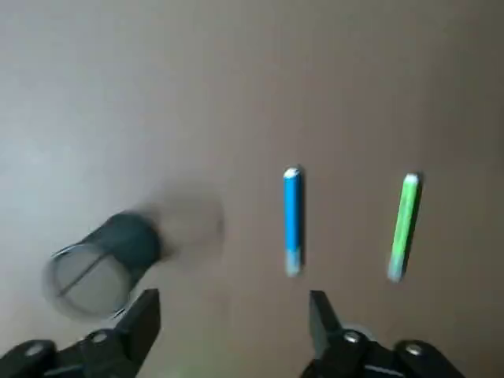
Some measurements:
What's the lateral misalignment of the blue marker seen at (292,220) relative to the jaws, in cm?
right by 5.6 cm

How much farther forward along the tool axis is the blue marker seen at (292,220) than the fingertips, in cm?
21.5 cm

